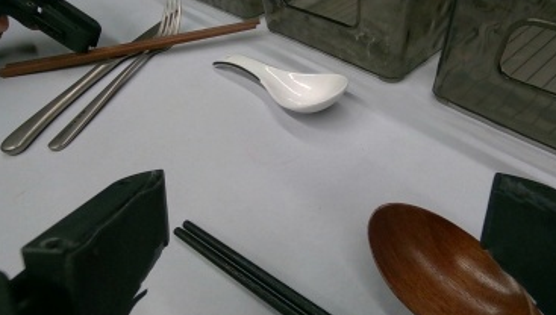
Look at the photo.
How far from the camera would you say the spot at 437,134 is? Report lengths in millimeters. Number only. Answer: 190
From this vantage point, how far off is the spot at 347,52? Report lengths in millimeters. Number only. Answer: 244
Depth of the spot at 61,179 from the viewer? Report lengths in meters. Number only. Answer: 0.214
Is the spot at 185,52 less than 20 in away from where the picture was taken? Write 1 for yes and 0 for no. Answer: 1
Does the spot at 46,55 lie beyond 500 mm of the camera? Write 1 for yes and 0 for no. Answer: 0
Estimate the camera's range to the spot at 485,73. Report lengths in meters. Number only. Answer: 0.174
